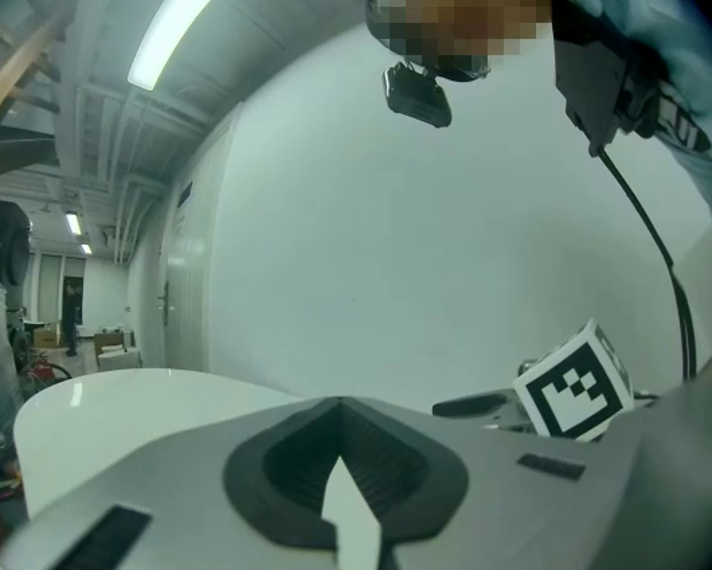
Given the surface at <208, 245> and the surface at <328, 391>, the farther one from the lens is the surface at <208, 245>.
The distance between the lens and the surface at <235, 218> is 59.8 cm.
Between the surface at <343, 121> and the surface at <255, 187>, the lens is nearest to the surface at <343, 121>.
From where the picture was taken, the surface at <226, 239> is about 61.8 cm away.
The distance from the camera to the surface at <220, 202> is 66.3 cm.
The surface at <220, 202> lies at a distance from the surface at <343, 121> of about 54.7 cm.
